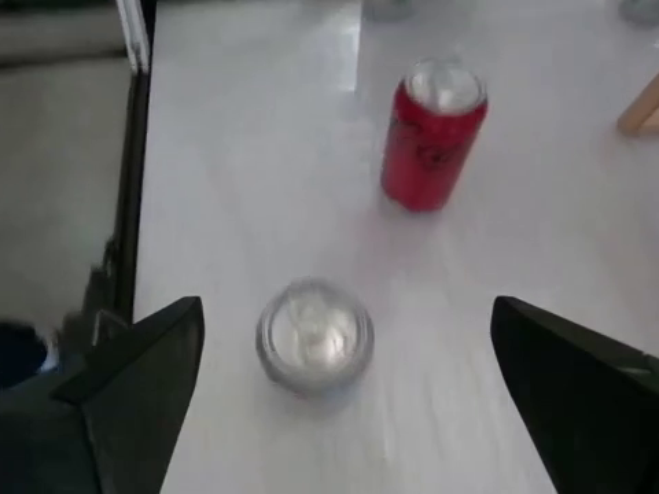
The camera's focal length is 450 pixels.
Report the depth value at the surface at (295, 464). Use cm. Somewhere near 31.5 centimetres.
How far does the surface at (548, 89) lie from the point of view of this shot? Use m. Close to 0.469 metres.
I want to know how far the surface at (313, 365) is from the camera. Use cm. Somewhere near 23.4 centimetres.
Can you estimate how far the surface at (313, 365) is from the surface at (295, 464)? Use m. Close to 0.125 metres.
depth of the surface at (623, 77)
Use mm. 477 millimetres.
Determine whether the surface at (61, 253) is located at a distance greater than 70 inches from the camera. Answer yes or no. No
